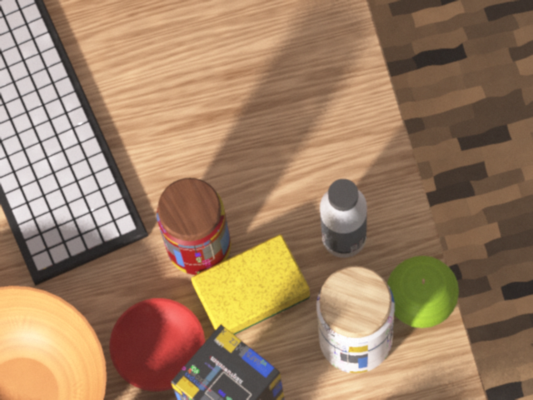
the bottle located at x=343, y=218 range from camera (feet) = 7
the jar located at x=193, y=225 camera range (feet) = 7
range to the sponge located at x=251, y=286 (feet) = 7
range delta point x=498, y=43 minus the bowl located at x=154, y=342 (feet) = 3
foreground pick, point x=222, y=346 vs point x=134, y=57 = point x=222, y=346
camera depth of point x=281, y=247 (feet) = 7
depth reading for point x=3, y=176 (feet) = 7
